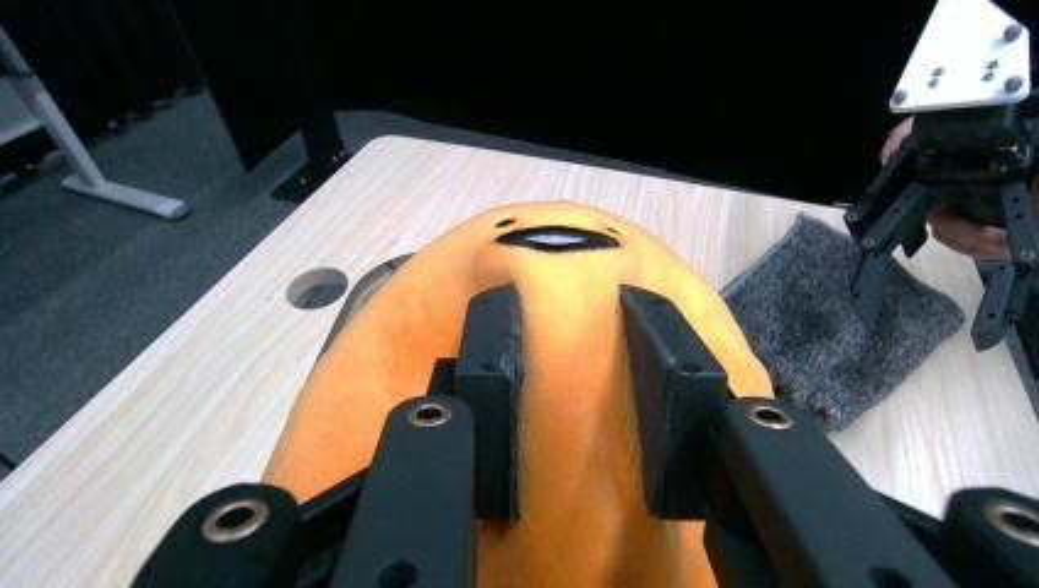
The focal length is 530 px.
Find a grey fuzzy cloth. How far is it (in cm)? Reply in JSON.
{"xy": [839, 363], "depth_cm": 34.2}
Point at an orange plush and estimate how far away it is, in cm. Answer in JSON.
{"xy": [586, 540], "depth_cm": 8.0}
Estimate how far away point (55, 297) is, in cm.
140.2
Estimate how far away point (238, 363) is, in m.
0.382
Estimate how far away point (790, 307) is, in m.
0.383
